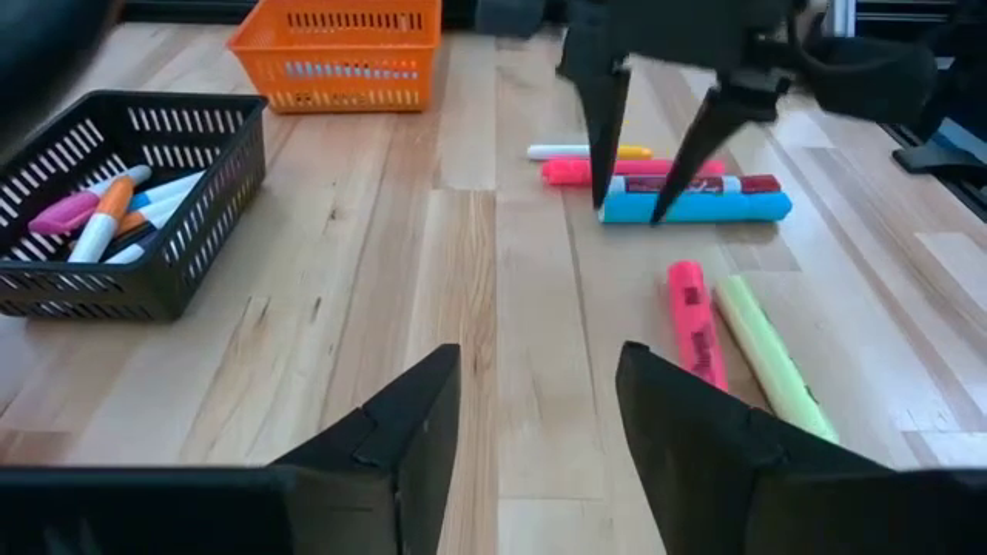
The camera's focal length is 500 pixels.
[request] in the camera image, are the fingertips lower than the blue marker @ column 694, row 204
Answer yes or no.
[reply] Yes.
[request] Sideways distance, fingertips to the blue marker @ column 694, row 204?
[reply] Around 10.8 centimeters to the right.
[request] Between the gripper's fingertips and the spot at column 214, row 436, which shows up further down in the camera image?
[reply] In the camera image, the spot at column 214, row 436 appears further down.
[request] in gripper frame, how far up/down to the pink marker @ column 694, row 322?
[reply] Move 4.3 centimeters down.
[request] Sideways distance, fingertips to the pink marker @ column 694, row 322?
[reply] Around 8.3 centimeters to the right.
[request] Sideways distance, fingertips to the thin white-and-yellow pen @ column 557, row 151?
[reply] Around 3.2 centimeters to the right.
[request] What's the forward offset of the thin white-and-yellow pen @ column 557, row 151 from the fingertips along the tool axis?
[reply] 26.9 centimeters ahead.
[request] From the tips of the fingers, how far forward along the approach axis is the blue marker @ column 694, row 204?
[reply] It's 20.3 centimeters.
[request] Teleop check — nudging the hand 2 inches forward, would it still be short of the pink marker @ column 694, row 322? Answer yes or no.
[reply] Yes.
